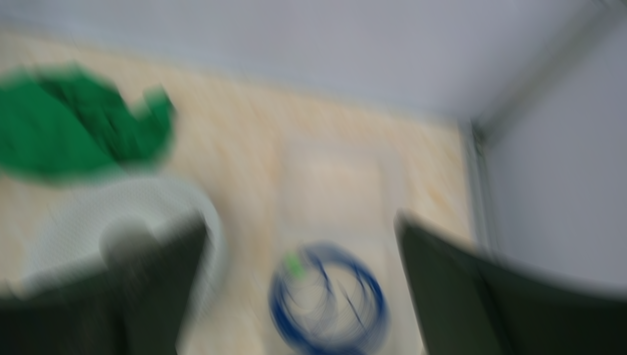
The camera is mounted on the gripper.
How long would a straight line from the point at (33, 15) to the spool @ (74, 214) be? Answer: I get 469 mm.
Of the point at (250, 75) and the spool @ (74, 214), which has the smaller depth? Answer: The spool @ (74, 214).
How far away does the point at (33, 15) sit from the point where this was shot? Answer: Approximately 574 mm.
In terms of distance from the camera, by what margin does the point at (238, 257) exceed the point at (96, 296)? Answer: That's about 355 mm.
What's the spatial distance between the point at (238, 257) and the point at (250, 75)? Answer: 340 mm
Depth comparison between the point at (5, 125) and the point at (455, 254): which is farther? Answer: My answer is the point at (5, 125).
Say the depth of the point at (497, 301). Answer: Around 72 mm.
